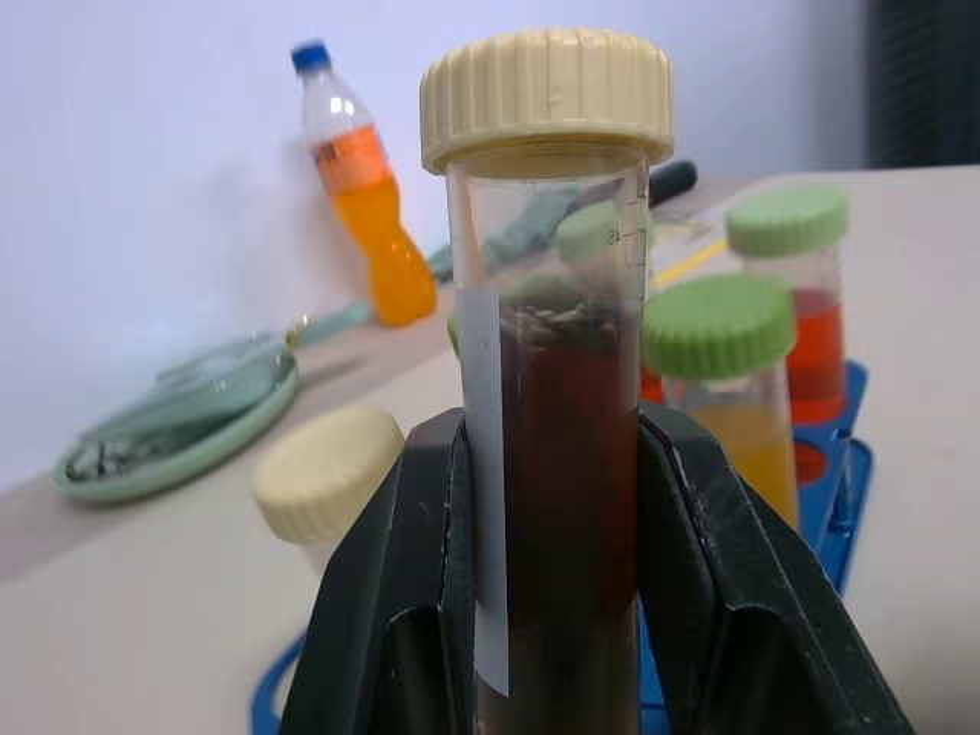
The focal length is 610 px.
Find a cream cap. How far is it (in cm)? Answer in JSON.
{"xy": [547, 94], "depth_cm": 6.6}
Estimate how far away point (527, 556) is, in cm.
7.9
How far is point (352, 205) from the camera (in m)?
0.532
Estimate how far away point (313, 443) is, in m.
0.139
